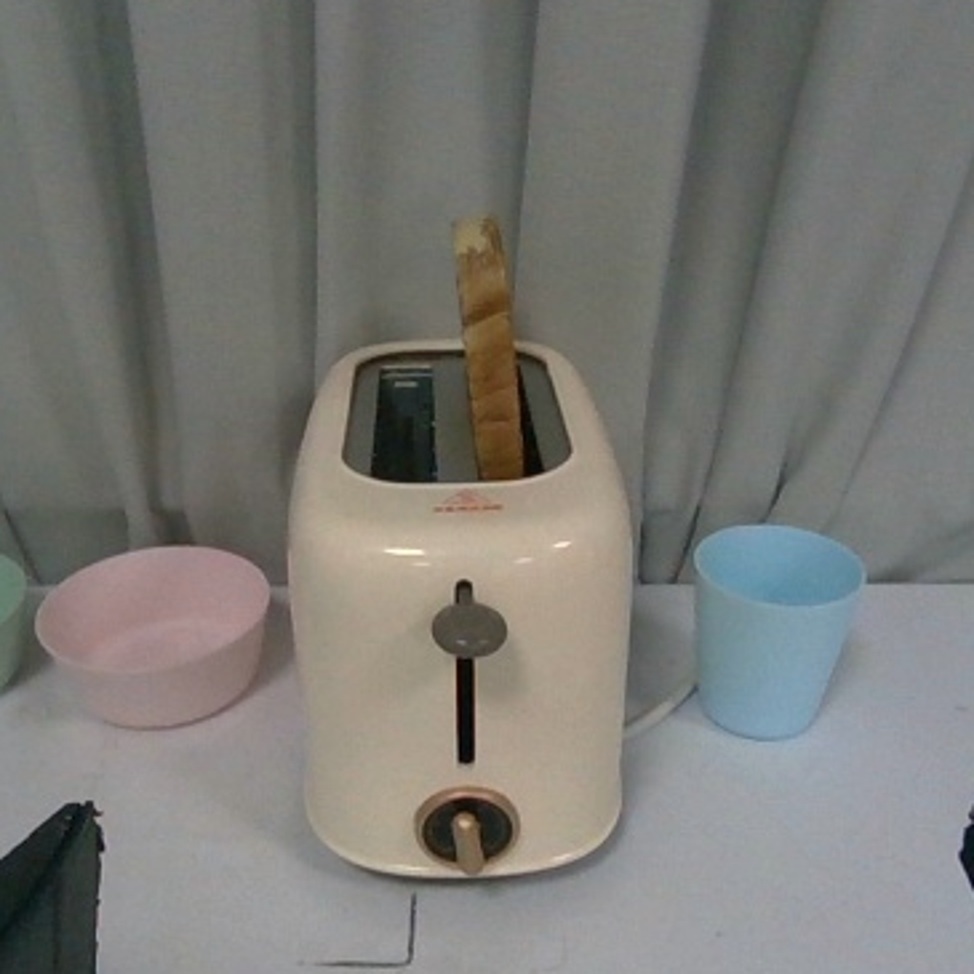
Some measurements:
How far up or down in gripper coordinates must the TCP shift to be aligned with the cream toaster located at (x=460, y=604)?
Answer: down by 11.9 centimetres
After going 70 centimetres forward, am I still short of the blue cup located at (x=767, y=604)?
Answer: no
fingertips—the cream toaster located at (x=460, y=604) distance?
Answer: approximately 25.7 centimetres
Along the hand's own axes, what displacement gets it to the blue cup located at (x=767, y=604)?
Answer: right by 14.8 centimetres, down by 17.4 centimetres, forward by 31.7 centimetres
